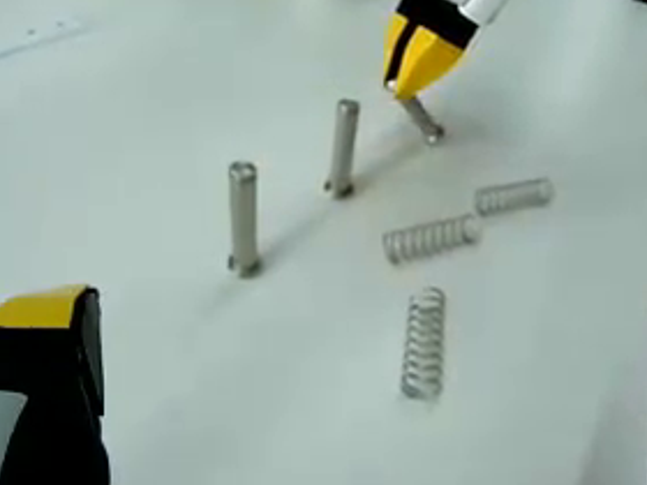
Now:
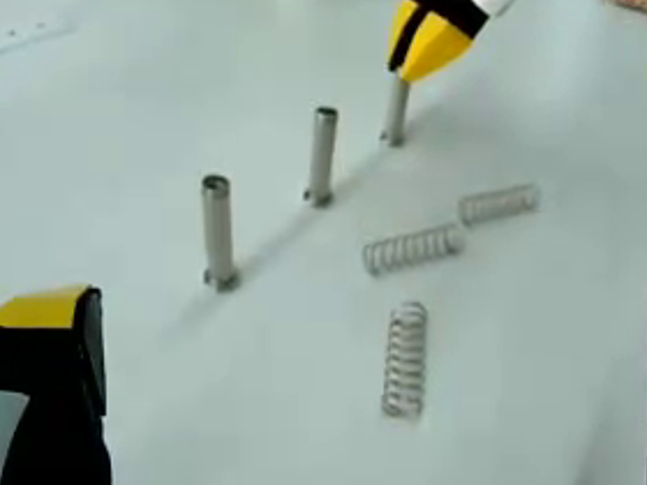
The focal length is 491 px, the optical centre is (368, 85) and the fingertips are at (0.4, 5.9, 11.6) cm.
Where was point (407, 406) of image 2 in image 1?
[425, 387]
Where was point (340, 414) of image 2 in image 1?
[357, 401]
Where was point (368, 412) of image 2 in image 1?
[386, 396]
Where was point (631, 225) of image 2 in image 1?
[642, 219]
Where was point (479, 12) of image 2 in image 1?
[468, 22]
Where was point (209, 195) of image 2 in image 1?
[236, 180]
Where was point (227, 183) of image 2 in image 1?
[254, 170]
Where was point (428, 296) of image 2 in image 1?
[446, 283]
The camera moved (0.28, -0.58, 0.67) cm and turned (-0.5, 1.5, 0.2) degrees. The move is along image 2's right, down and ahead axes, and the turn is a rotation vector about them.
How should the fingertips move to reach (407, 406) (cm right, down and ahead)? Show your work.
In image 1: (425, 387)
Lens distortion: too large to triangulate
Depth: about 16.3 cm
Right of the camera: about 1.6 cm
Down from the camera: about 12.7 cm
From the fingertips = (right, down, depth) - fingertips = (1.6, 12.7, 16.3) - (0.4, 5.9, 11.6) = (1.2, 6.8, 4.7) cm
Would the fingertips close on that exact spot? no
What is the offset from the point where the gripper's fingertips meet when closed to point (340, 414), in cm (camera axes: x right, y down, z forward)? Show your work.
In image 1: (357, 401)
Lens distortion: too large to triangulate
Depth: about 15.6 cm
Right of the camera: about -1.0 cm
Down from the camera: about 12.6 cm
From the fingertips = (right, down, depth) - fingertips = (-1.0, 12.6, 15.6) - (0.4, 5.9, 11.6) = (-1.4, 6.7, 4.0) cm
Would the fingertips close on that exact spot? no
